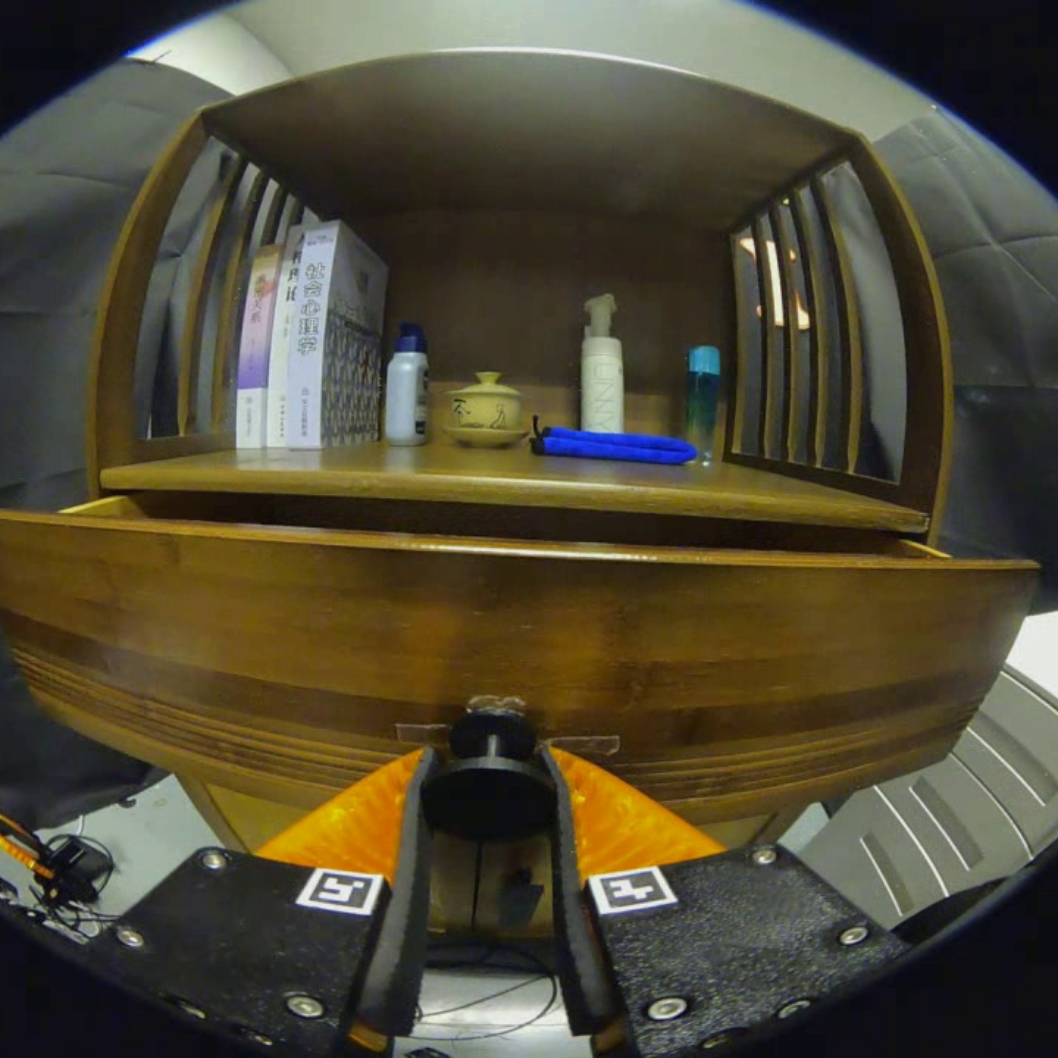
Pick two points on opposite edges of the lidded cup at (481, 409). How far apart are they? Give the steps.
Real size ~ 6.9 cm
Endpoints: (448, 409), (522, 409)
Size in pixels = 522 - 448 = 74 px
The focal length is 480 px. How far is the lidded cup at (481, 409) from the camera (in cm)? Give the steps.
Distance = focal length * real size / size in pixels = 480 * 6.9 / 74 = 44.8 cm
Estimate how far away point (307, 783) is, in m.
0.151
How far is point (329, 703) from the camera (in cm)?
14.6
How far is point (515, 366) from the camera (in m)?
0.529
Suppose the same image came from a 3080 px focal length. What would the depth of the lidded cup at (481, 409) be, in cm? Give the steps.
Distance = focal length * real size / size in pixels = 3080 * 6.9 / 74 = 287.2 cm
